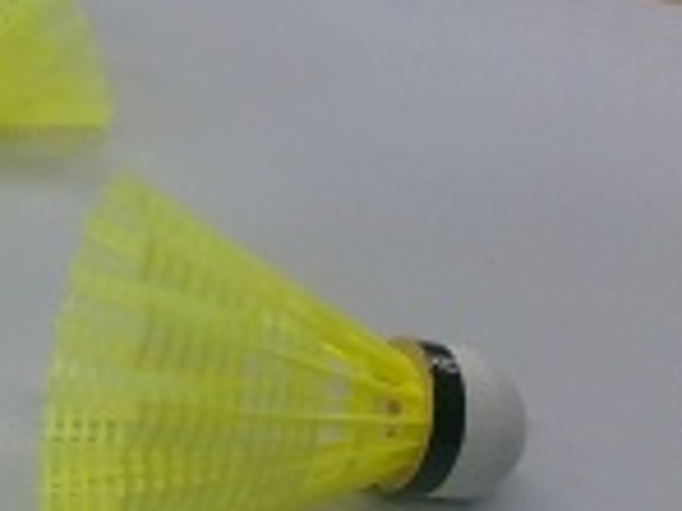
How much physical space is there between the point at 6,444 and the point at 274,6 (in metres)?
0.244

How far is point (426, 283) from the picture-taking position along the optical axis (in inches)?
9.61

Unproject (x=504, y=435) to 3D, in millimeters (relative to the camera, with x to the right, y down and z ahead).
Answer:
(26, 29, 177)

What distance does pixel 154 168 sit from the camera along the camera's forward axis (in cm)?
27.4

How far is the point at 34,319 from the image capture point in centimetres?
21.3

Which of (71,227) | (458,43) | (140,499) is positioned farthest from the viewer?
(458,43)

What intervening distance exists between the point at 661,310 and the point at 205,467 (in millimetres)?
139

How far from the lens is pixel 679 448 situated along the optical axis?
0.683 ft

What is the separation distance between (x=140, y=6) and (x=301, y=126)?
11.1 cm

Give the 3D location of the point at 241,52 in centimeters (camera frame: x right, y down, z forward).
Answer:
(-3.5, -7.1, 34.5)

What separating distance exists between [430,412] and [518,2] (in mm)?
278

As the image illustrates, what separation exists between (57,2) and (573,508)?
18.0 cm

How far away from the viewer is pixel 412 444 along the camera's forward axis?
17.0cm

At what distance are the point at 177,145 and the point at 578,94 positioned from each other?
0.137 m

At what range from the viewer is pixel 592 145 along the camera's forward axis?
12.31 inches

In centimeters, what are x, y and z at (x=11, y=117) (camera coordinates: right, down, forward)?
(-9.2, -3.9, 26.8)

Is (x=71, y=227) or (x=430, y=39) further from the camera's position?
(x=430, y=39)

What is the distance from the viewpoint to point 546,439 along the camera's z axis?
0.206 m

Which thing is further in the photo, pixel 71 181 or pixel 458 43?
pixel 458 43

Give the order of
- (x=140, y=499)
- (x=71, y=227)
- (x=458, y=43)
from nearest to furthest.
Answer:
(x=140, y=499)
(x=71, y=227)
(x=458, y=43)

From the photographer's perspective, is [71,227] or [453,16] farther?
[453,16]

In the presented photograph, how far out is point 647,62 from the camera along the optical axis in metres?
0.372

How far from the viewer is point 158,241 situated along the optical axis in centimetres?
14.1
